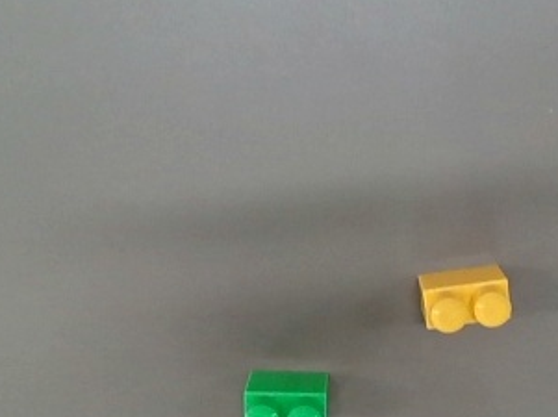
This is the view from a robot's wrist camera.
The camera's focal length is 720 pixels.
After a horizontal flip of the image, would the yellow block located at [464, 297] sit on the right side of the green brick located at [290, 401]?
no
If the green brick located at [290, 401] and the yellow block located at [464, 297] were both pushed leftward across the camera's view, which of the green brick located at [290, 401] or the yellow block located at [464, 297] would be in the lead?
the green brick
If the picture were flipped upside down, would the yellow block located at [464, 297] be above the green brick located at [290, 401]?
no
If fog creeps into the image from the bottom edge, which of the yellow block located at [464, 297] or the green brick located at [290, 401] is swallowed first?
the green brick
